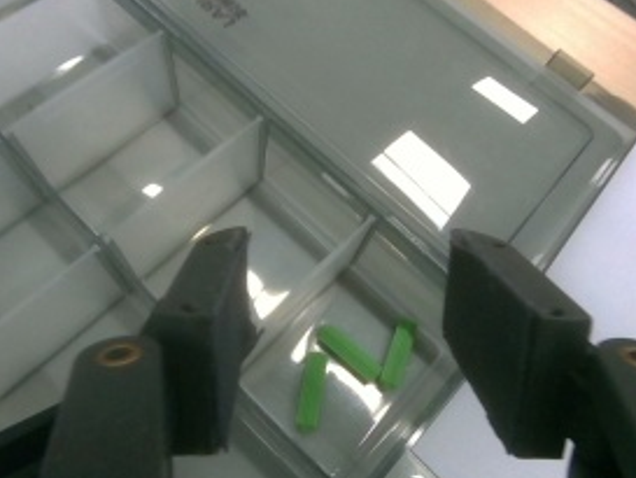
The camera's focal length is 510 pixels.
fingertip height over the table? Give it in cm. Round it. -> The tips are 7 centimetres up.
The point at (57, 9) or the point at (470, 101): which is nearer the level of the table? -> The point at (470, 101) is lower.
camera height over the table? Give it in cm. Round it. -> The camera is at 18 centimetres.
